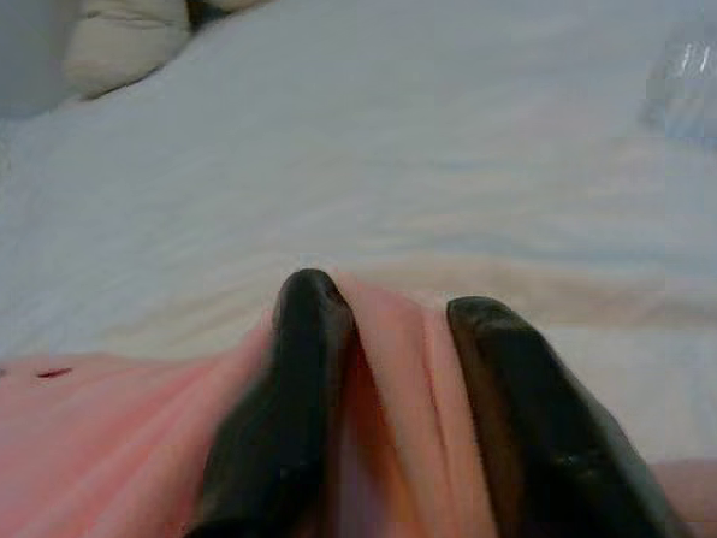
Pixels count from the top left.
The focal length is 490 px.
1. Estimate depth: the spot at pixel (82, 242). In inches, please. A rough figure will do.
Approximately 19 inches.
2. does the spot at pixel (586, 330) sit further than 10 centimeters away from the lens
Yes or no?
yes
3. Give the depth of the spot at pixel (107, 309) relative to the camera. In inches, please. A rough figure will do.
Estimated at 15 inches.
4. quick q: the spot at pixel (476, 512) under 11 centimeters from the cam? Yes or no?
yes
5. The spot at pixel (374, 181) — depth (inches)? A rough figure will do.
I'd estimate 15 inches.
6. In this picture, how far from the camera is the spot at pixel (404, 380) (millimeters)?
Somewhere near 79 millimeters.
